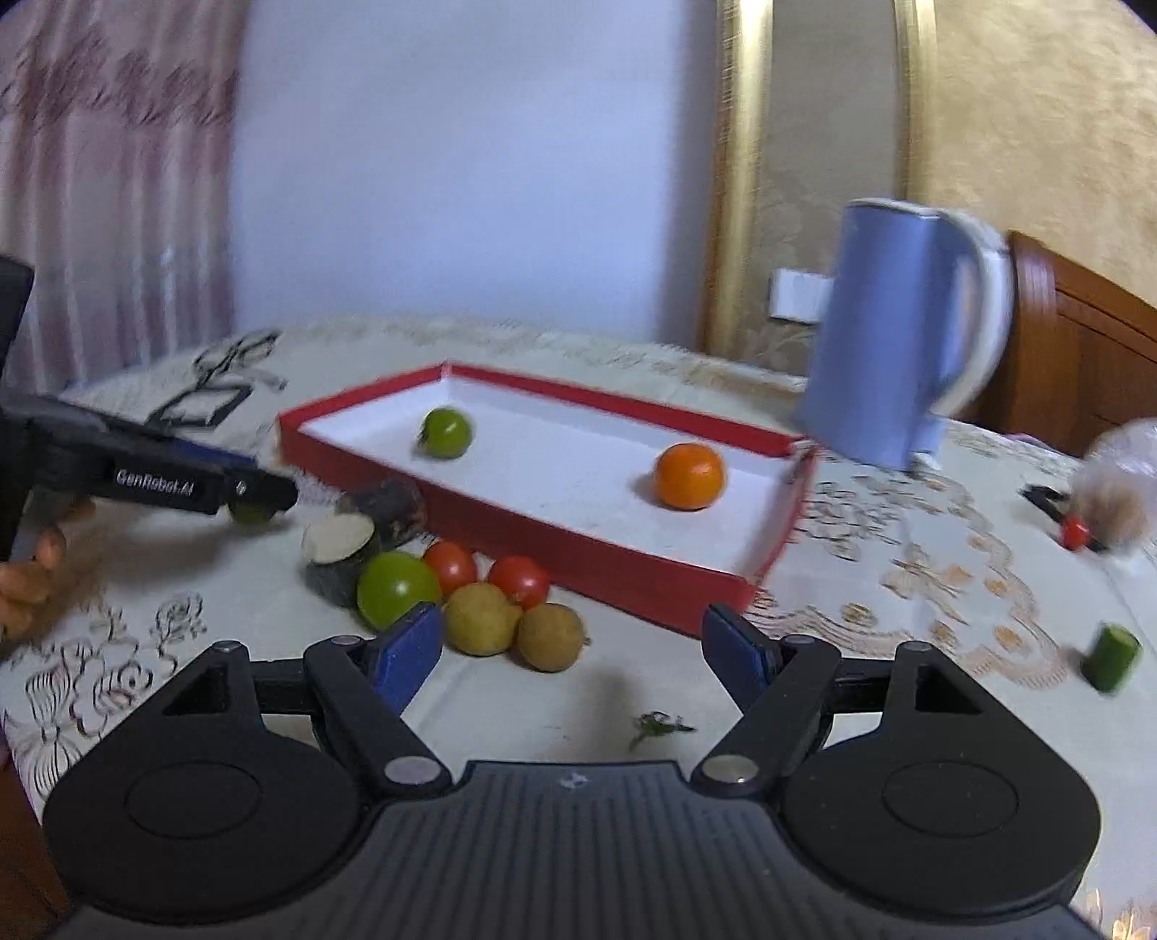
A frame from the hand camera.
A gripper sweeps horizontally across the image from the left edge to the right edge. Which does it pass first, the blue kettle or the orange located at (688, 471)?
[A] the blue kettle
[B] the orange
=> B
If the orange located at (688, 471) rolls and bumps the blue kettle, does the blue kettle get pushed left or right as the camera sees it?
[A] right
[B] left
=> A
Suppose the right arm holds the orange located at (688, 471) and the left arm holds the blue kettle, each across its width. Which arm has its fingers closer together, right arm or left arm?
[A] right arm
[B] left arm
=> A
